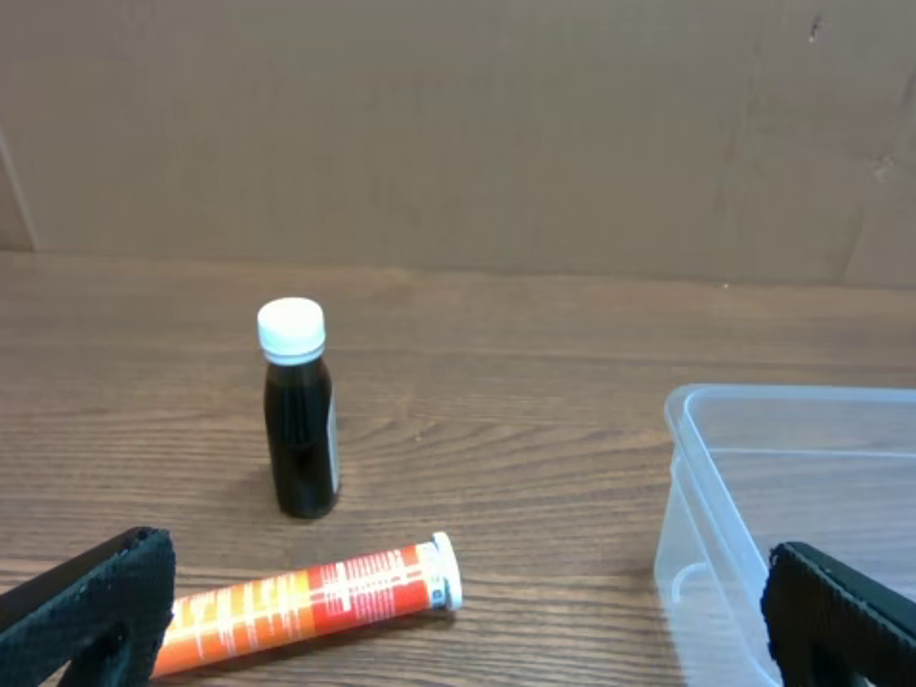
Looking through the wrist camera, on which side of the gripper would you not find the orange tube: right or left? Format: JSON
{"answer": "right"}
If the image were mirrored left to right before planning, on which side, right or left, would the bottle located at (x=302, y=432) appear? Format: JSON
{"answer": "right"}
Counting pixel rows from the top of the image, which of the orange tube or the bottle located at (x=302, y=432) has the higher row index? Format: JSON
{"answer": "the orange tube"}
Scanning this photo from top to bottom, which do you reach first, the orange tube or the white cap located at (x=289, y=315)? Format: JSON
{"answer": "the white cap"}
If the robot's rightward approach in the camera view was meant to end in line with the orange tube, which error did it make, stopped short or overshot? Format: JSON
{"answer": "overshot"}
